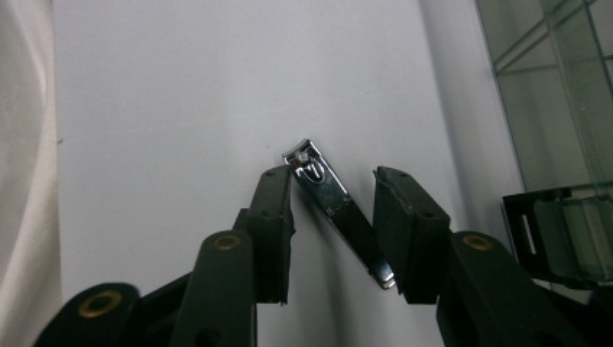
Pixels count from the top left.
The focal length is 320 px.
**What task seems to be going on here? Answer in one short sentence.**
The gripper seems to be picking up or putting down a nail clipper on a white surface.

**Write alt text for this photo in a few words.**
Black gripper jaws around a shiny nail clipper

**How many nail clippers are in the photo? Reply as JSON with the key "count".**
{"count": 1}

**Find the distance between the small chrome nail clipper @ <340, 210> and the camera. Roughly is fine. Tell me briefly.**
The small chrome nail clipper @ <340, 210> sits about 11 centimetres away.

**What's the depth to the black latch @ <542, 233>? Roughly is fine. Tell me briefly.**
I'd estimate 9 centimetres.

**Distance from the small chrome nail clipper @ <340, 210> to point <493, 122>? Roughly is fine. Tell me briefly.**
My estimate is 7 centimetres.

